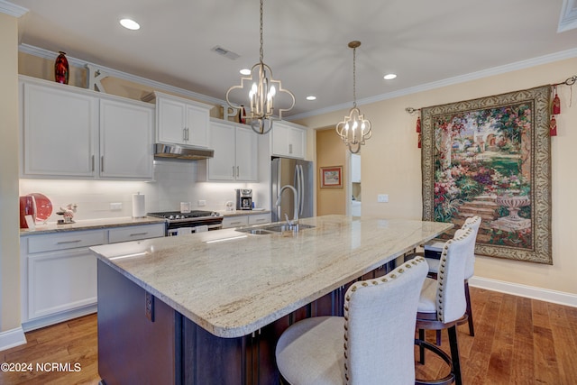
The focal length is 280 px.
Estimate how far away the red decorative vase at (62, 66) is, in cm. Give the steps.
Edge pixels: (62, 51), (61, 83)
Actual size ≈ 32.7 cm
Size in pixels = √((62 − 61)² + (83 − 51)²) = 32 px
Depth = focal length × actual size ÷ size in pixels = 280 × 32.7 ÷ 32 = 286.1 cm
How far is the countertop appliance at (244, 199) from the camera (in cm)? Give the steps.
Edge pixels: (244, 188), (244, 210)
Actual size ≈ 35.8 cm
Size in pixels = 210 − 188 = 22 px
Depth = focal length × actual size ÷ size in pixels = 280 × 35.8 ÷ 22 = 455.6 cm
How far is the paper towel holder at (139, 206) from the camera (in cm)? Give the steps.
Edge pixels: (138, 192), (139, 218)
Actual size ≈ 31.4 cm
Size in pixels = √((139 − 138)² + (218 − 192)²) = 26 px
Depth = focal length × actual size ÷ size in pixels = 280 × 31.4 ÷ 26 = 338.2 cm
